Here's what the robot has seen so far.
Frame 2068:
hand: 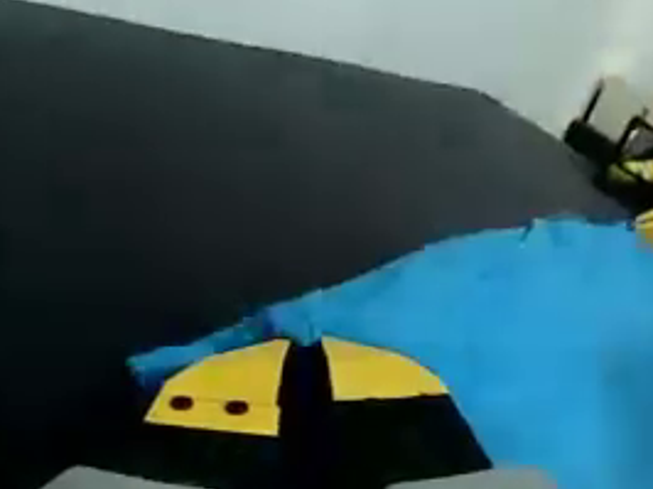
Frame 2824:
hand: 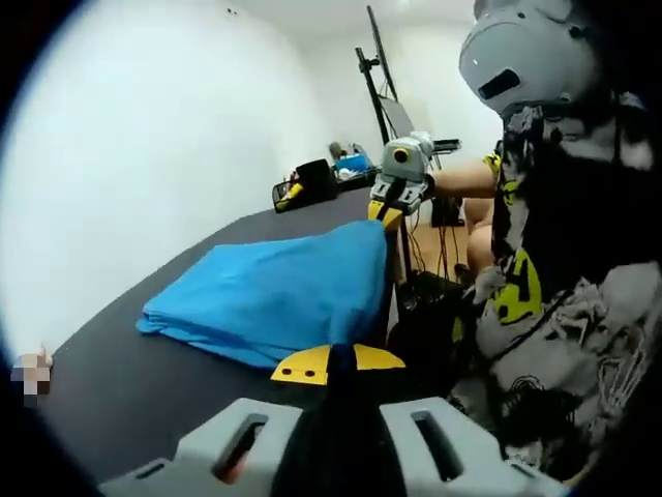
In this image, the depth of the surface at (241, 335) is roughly 0.15 m.
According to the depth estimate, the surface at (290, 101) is 1.40 m from the camera.
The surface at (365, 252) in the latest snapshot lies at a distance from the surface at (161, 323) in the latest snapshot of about 0.25 m.
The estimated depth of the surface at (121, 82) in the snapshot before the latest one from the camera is 0.29 m.
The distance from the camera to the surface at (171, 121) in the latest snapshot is 0.55 m.
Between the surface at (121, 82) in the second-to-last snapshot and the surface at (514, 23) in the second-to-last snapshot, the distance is 0.70 m.
